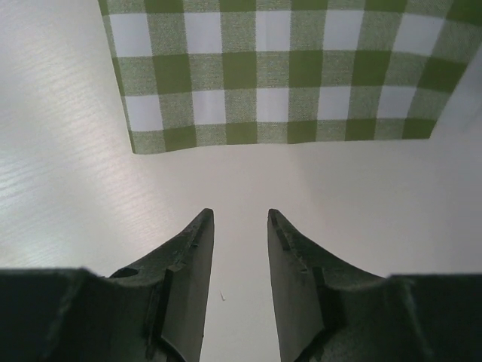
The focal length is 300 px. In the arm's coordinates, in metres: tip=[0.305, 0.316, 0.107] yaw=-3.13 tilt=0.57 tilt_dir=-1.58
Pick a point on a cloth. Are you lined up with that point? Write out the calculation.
Cloth: at (213, 72)
Going straight down, the gripper lands at: (238, 165)
Offset right in the image ≈ -0.018 m
Offset up in the image ≈ 0.071 m
Image right, in the arm's axes = (cos(yaw), sin(yaw)) = (cos(-3.13), sin(-3.13)) = (-1.000, -0.012)
Image up, in the arm's axes = (-sin(yaw), cos(yaw)) = (0.012, -1.000)
Move = offset right × image right + offset up × image up = -0.018 × (-1.000, -0.012) + 0.071 × (0.012, -1.000) = (0.019, -0.071) m
Goal = tip + move = (0.305, 0.316) + (0.019, -0.071) = (0.324, 0.245) m
Length of the move = √(0.019² + (-0.071)²) = 0.073 m
Lined up (within 0.02 m)? 0.073 ≥ 0.02, so no
